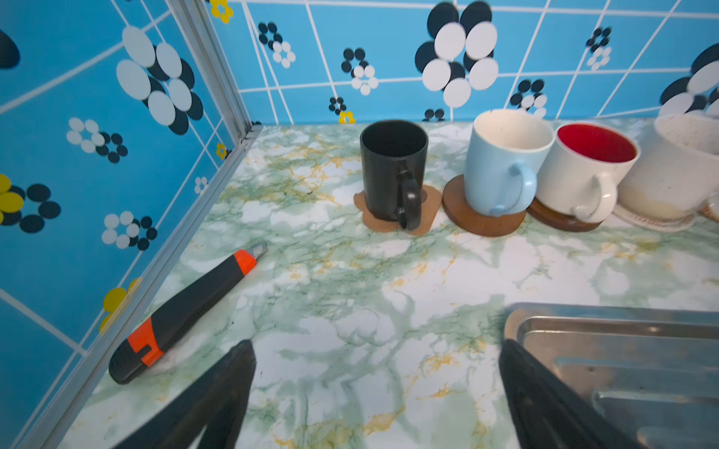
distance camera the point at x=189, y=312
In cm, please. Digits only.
25.6
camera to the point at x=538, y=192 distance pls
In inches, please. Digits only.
13.4
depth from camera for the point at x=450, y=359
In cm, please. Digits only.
23.5
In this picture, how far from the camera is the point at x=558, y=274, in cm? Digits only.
28.6
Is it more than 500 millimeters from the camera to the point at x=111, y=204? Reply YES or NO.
NO
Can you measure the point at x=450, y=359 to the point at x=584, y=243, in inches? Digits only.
8.8
